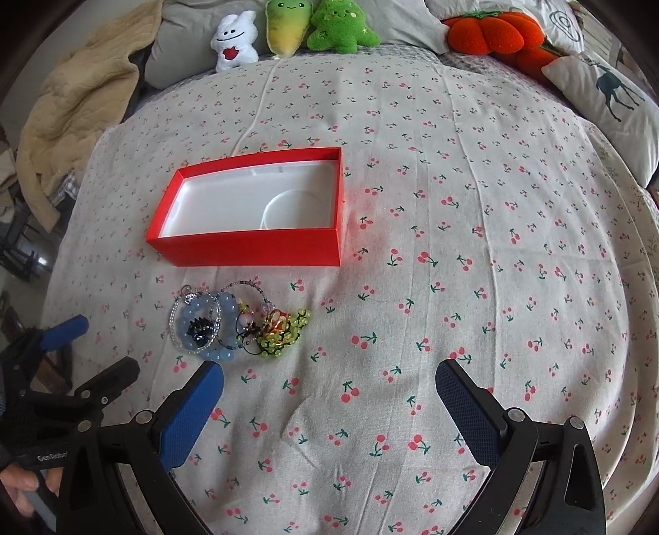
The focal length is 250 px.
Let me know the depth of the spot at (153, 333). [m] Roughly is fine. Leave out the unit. 0.21
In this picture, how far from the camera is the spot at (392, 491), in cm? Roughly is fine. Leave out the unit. 14
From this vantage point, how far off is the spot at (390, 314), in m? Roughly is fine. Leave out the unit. 0.19
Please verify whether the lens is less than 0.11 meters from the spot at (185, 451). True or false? True.
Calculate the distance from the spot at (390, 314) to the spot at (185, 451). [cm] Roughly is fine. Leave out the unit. 17
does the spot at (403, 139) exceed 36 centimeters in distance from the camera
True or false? False.
